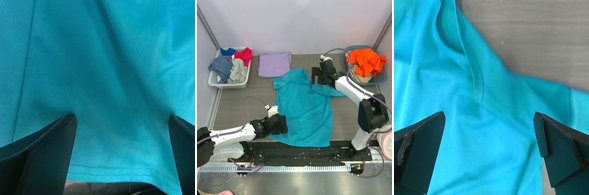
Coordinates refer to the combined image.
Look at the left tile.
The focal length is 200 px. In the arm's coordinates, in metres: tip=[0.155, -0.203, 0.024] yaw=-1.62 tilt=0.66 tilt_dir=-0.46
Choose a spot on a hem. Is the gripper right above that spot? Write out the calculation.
Hem: pixel (115, 168)
Where the gripper would land: (117, 114)
Offset right in the picture ≈ -0.001 m
Offset up in the picture ≈ -0.051 m
Picture right, in the arm's axes = (cos(yaw), sin(yaw)) = (cos(-1.62), sin(-1.62)) = (-0.049, -0.999)
Picture up, in the arm's axes = (-sin(yaw), cos(yaw)) = (0.999, -0.049)
Move = offset right * picture right + offset up * picture up = -0.001 * (-0.049, -0.999) + (-0.051) * (0.999, -0.049) = (-0.051, 0.003) m
Goal = tip + move = (0.155, -0.203) + (-0.051, 0.003) = (0.104, -0.200) m
Distance to move = sqrt((-0.051)^2 + 0.003^2) = 0.051 m
Lined up (within 0.02 m)? 0.051 >= 0.02, so no
